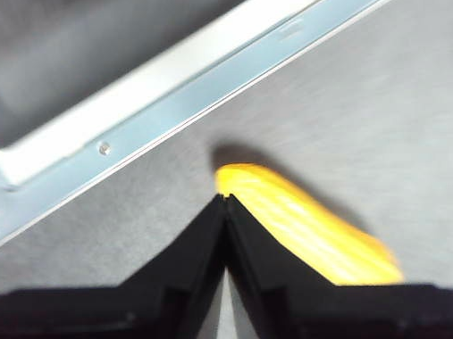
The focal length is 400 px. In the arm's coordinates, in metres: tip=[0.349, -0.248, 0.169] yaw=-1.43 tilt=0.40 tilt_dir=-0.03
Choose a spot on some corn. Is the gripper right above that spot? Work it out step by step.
Corn: at (307, 223)
Where the gripper would land: (211, 177)
Gap right in the picture ≈ 0.056 m
Gap up in the picture ≈ -0.025 m
Picture right, in the arm's axes = (cos(yaw), sin(yaw)) = (cos(-1.43), sin(-1.43)) = (0.140, -0.990)
Picture up, in the arm's axes = (-sin(yaw), cos(yaw)) = (0.990, 0.140)
Move = gap right · picture right + gap up · picture up = 0.056 · (0.140, -0.990) + (-0.025) · (0.990, 0.140) = (-0.017, -0.059) m
Target = tip + move = (0.349, -0.248) + (-0.017, -0.059) = (0.332, -0.307) m
Length of the move = √((-0.017)² + (-0.059)²) = 0.061 m
Lined up (within 0.02 m)? 0.061 ≥ 0.02, so no
